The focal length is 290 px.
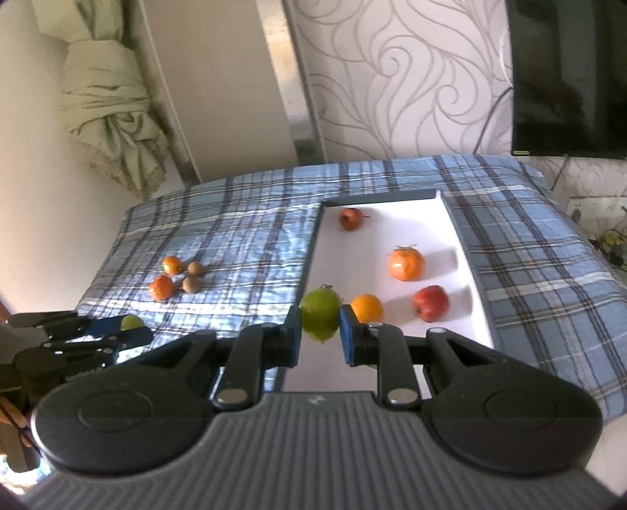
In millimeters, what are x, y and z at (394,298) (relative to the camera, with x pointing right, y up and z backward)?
(81, -61, -297)

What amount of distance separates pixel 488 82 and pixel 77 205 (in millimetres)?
1038

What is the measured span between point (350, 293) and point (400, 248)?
73mm

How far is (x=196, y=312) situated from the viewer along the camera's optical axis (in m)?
0.349

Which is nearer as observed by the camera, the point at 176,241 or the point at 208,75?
the point at 176,241

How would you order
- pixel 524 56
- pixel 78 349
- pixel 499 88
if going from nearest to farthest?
pixel 78 349 → pixel 524 56 → pixel 499 88

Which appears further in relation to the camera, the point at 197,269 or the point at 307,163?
the point at 307,163

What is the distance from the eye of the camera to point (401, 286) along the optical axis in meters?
0.309

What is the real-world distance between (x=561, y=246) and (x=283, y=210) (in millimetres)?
450

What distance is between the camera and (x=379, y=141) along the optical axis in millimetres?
673

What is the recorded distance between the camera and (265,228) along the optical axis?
473 millimetres

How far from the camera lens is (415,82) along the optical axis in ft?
1.856

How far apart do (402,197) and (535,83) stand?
0.443 metres

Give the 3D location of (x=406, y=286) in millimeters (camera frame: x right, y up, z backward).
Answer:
(97, -50, -306)

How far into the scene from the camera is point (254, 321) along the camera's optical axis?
0.319m

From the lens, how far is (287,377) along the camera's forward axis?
227 millimetres

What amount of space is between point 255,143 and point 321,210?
355mm

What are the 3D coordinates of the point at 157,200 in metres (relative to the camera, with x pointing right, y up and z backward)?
(-0.386, 0.098, -0.622)

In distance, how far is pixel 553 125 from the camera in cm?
47.1

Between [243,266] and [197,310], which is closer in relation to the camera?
[197,310]

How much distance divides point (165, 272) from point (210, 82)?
446mm

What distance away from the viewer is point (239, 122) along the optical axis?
63.4 cm

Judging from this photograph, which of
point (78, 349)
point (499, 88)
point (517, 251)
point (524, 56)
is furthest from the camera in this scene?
point (499, 88)
